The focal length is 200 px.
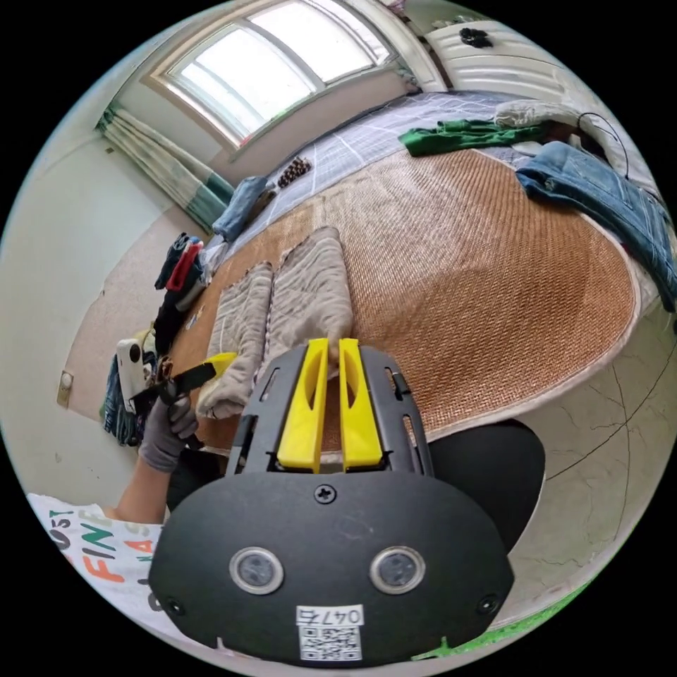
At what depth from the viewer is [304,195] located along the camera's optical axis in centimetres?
58.6

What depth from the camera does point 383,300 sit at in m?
0.24

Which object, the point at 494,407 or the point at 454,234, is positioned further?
the point at 454,234

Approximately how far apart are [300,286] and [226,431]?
0.28m

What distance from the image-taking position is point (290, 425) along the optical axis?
7.0 centimetres

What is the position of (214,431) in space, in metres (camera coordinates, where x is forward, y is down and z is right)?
(0.317, 0.166, -0.246)

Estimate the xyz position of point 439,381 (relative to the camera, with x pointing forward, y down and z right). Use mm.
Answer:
(170, 33, 91)

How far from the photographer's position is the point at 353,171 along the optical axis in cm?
48.2

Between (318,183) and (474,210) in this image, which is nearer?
(474,210)

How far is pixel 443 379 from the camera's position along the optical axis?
16.9 cm

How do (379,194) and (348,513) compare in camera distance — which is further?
(379,194)

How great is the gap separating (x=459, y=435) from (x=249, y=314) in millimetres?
354

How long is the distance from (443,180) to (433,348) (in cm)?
33.7

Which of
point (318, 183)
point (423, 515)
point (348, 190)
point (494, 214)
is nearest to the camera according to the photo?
point (423, 515)

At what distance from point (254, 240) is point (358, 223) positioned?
473 millimetres

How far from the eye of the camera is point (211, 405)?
0.942ft

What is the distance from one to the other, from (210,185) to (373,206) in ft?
6.61

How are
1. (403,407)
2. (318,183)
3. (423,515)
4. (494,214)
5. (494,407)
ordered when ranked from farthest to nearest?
1. (318,183)
2. (494,214)
3. (494,407)
4. (403,407)
5. (423,515)

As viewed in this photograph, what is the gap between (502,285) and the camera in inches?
6.41

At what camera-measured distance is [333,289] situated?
238 mm

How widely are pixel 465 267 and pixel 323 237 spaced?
0.22 metres

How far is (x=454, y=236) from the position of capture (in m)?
0.21

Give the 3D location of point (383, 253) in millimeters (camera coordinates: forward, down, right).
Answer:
(267, -133, 62)
